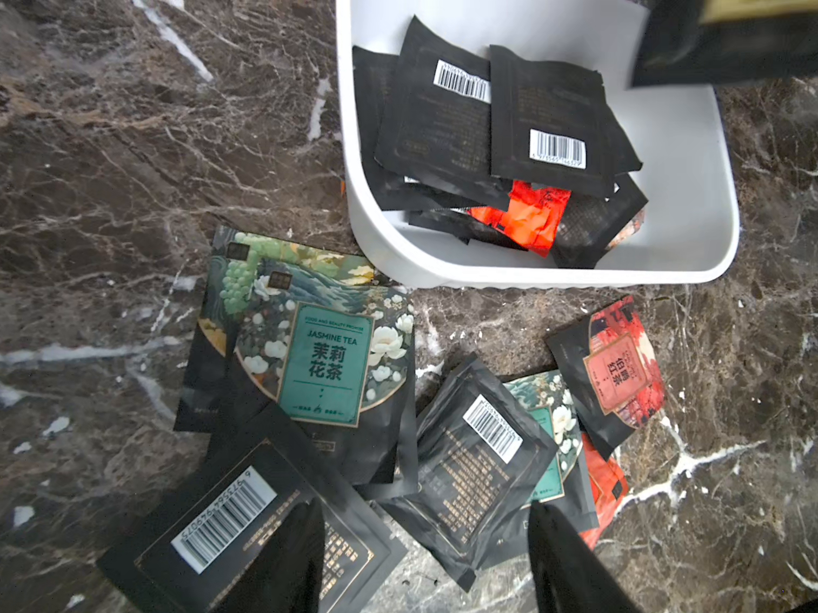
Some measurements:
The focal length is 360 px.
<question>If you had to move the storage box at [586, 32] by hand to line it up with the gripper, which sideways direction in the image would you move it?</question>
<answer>left</answer>
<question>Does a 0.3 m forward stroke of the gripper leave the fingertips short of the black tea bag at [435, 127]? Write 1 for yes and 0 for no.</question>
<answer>0</answer>
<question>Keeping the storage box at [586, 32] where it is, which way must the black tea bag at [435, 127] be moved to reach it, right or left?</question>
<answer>right</answer>
